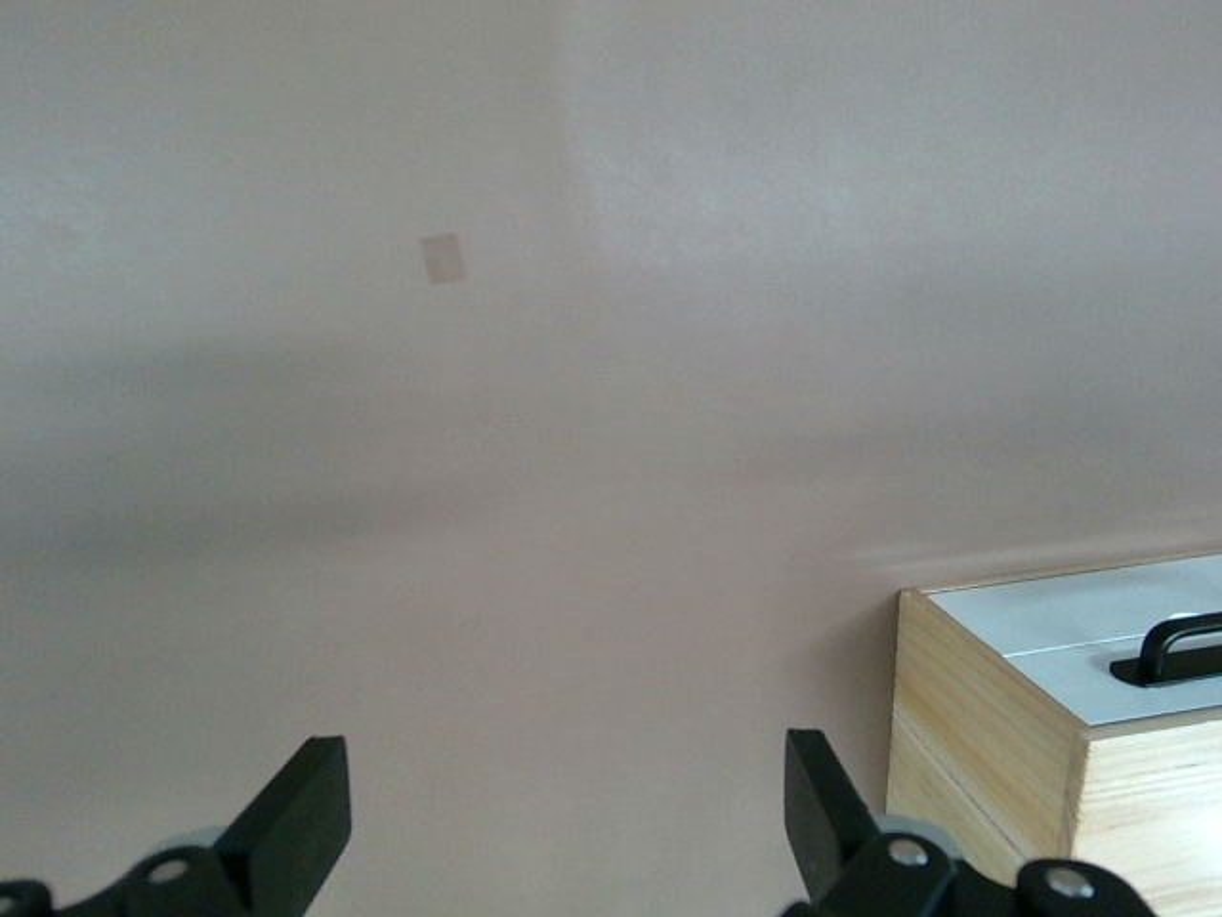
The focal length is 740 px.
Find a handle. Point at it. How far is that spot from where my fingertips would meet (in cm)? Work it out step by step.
Where the fingertips would meet: pixel (570, 746), depth ≈ 16.4 cm
Handle: pixel (1159, 667), depth ≈ 46.6 cm
Ahead = object depth - fingertip depth = 46.6 - 16.4 = 30.2 cm
Right of the fingertips ≈ 35.5 cm
Down from the fingertips ≈ 6.5 cm
Straight-line distance = √(ahead² + right² + down²) = √(30.2² + 35.5² + 6.5²) = 47.1 cm
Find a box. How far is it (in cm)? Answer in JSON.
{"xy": [1028, 753], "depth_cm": 47.0}
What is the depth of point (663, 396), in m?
0.530
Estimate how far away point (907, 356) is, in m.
0.553
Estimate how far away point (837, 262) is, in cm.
52.3
